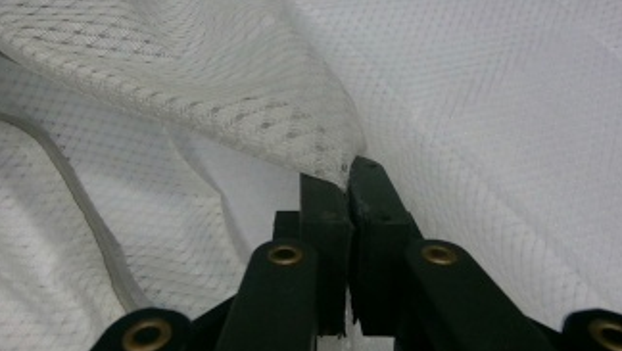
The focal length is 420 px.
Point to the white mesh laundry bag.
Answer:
(185,70)

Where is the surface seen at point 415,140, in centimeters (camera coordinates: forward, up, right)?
(24.0, 2.0, 6.0)

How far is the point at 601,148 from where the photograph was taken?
23.9 cm

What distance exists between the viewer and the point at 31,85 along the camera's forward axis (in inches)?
7.93

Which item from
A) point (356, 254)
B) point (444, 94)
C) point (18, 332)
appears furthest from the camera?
point (444, 94)

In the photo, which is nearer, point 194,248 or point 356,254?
point 356,254

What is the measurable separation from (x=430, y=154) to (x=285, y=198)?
0.088 m

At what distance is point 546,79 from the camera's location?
10.02 inches

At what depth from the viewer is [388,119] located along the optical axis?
241 mm

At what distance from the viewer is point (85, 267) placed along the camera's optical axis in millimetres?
200

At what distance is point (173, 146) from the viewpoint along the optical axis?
0.219 m

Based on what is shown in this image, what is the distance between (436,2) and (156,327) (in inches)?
10.67

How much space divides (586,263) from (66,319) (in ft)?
0.834

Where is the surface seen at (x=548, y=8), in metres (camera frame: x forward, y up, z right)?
(0.274, 0.110, 0.156)

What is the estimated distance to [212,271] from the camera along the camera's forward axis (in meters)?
0.206

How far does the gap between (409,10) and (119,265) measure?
228 millimetres

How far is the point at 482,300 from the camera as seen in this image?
6.3 cm

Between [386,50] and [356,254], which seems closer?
[356,254]
